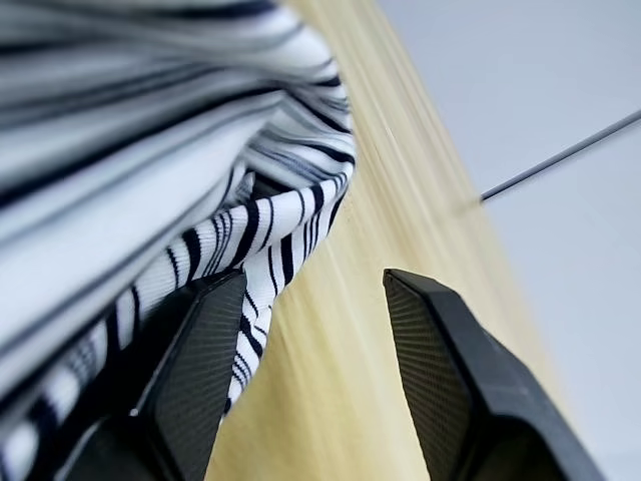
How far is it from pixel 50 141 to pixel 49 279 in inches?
1.17

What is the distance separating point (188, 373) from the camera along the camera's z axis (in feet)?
0.20

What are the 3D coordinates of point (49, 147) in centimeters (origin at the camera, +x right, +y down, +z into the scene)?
(-5.6, -2.3, 6.2)

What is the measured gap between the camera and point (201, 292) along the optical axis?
0.07 metres

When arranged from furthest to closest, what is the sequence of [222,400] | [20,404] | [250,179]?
1. [250,179]
2. [222,400]
3. [20,404]

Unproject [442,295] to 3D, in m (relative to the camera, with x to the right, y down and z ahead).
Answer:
(0.028, 0.009, 0.071)

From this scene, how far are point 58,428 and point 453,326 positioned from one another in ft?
0.24

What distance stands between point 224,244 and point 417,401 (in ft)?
0.22

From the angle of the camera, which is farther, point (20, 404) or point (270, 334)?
point (270, 334)

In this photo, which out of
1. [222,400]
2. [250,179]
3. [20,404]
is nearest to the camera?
[20,404]

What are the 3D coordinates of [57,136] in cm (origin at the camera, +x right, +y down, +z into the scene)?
(-5.6, -2.6, 6.4)

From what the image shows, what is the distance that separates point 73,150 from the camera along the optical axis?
65mm

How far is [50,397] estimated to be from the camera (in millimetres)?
53

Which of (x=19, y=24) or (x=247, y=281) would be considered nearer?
(x=19, y=24)

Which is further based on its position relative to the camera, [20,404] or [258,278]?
[258,278]

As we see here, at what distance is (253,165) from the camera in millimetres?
109

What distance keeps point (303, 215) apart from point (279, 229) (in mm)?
14

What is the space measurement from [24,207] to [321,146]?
0.355 ft

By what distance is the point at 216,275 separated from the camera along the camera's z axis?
91 mm

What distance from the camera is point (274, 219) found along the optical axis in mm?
104

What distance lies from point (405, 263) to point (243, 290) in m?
0.15

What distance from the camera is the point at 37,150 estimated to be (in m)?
0.06

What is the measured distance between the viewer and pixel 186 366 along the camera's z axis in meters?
0.06
